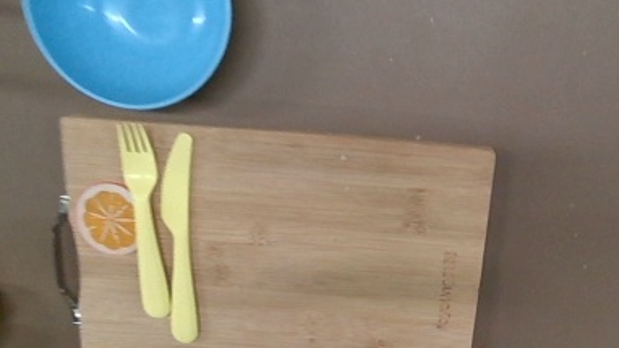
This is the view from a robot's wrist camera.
the orange @ (104, 220) grasp width (mm): 47
the orange @ (104, 220) z-depth (mm): 489
